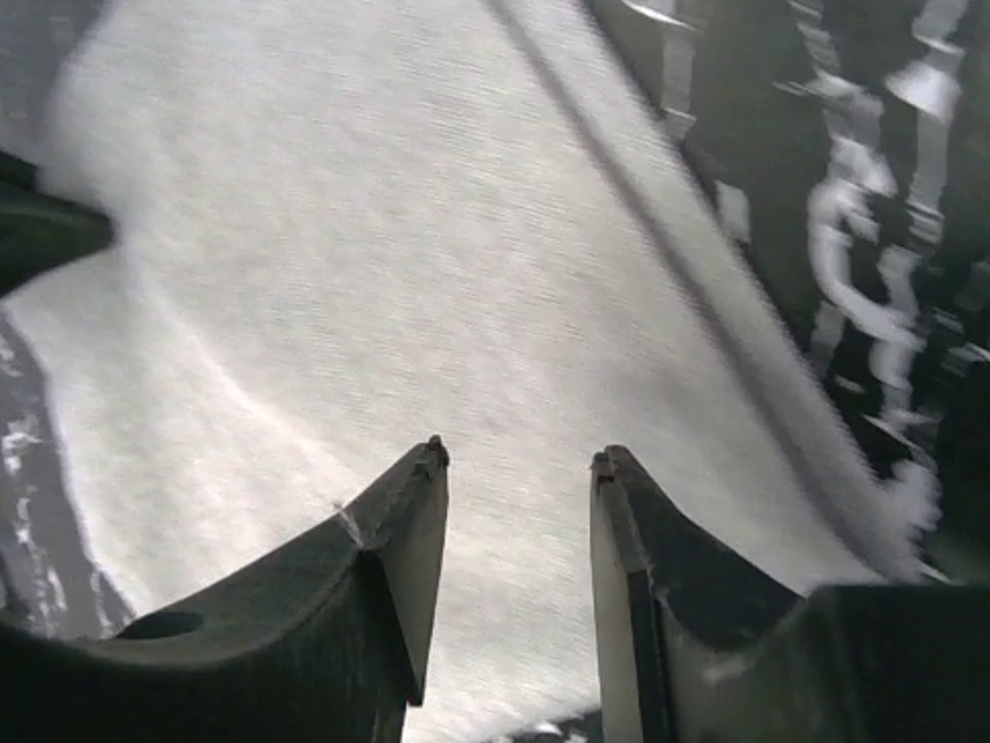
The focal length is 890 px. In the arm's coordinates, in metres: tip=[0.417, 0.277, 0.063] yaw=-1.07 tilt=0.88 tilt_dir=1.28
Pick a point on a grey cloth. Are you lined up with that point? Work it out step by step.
Grey cloth: pixel (421, 258)
Spot straight below the gripper: (662, 393)
Offset right in the picture ≈ -0.069 m
Offset up in the picture ≈ 0.020 m
Picture right, in the arm's axes = (cos(yaw), sin(yaw)) = (cos(-1.07), sin(-1.07)) = (0.480, -0.877)
Picture up, in the arm's axes = (-sin(yaw), cos(yaw)) = (0.877, 0.480)
Move = offset right · picture right + offset up · picture up = -0.069 · (0.480, -0.877) + 0.020 · (0.877, 0.480) = (-0.016, 0.070) m
Goal = tip + move = (0.417, 0.277) + (-0.016, 0.070) = (0.401, 0.347) m
Length of the move = √((-0.016)² + 0.070²) = 0.072 m
Lined up (within 0.02 m)? 0.072 ≥ 0.02, so no
